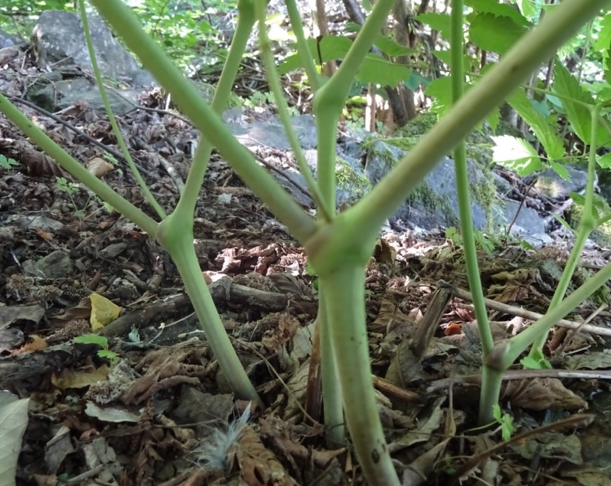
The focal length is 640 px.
Estimate the distance between the camera and pixel [170, 397]. 45.8cm
How far into the scene is the small green seedling at [99, 343], counting from the camera? 47.9cm
Distance of the yellow fallen leaf at [102, 312] from the lens? 55.5cm
Give me the range from the camera to the pale green stalk at [580, 237]. 43.6cm
Which one's nearer, the serrated leaf at [571, 107] or pixel [218, 248]? the serrated leaf at [571, 107]
